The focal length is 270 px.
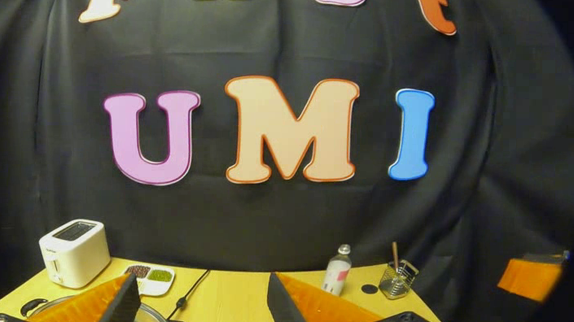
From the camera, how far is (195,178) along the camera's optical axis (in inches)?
26.56

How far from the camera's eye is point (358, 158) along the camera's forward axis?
2.379 ft

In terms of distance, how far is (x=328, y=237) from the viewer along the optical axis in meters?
0.76

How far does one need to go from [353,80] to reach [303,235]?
515 millimetres

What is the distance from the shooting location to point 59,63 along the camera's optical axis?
22.60 inches

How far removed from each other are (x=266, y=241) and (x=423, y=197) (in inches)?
21.57

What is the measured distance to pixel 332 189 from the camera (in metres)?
0.73

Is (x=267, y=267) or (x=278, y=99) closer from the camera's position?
(x=278, y=99)

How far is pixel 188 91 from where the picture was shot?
633 mm

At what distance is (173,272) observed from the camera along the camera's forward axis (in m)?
0.66

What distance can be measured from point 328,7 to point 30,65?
40.06 inches

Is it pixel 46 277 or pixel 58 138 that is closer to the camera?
pixel 46 277

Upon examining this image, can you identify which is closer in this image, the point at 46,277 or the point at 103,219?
the point at 46,277

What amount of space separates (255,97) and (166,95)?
242mm

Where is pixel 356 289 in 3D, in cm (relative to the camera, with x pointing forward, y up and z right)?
(67.6, -41.8, 23.7)

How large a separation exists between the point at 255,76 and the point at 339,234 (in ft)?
1.86

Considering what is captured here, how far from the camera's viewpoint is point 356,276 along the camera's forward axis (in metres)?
0.75

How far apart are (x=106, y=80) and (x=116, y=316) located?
31.60 inches

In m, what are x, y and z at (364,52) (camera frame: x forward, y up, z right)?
(0.685, 0.349, 0.250)

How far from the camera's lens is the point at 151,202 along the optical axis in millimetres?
674

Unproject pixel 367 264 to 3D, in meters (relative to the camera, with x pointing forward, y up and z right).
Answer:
(0.805, -0.387, 0.302)
